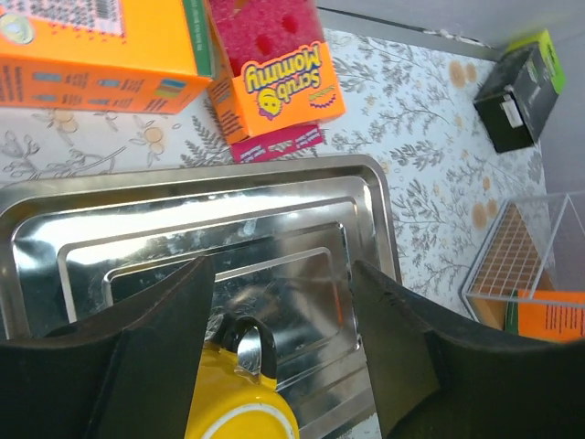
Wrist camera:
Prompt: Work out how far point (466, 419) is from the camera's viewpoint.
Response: I'd estimate 0.061 metres.

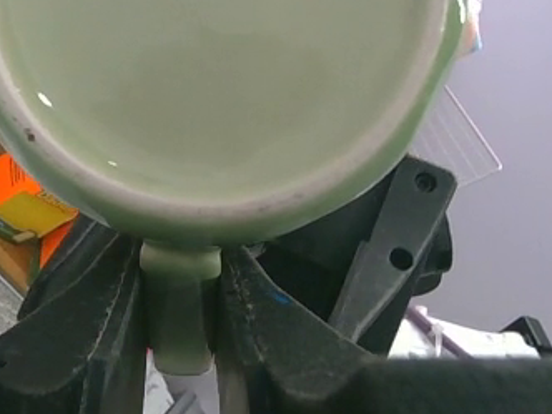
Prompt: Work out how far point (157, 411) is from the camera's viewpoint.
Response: I'd estimate 0.843 metres.

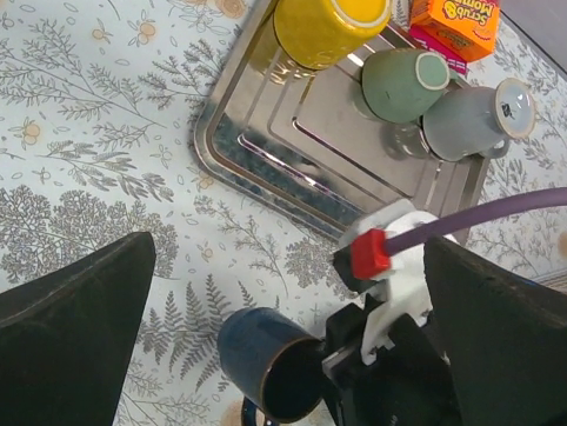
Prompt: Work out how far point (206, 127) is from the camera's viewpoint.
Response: I'd estimate 0.414 metres.

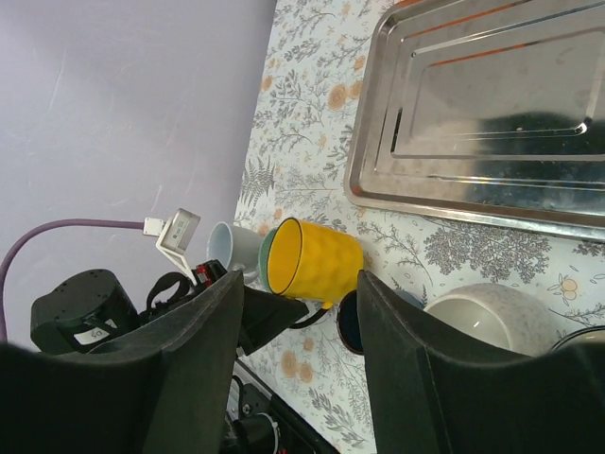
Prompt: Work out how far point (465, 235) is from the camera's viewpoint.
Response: I'd estimate 0.369 metres.

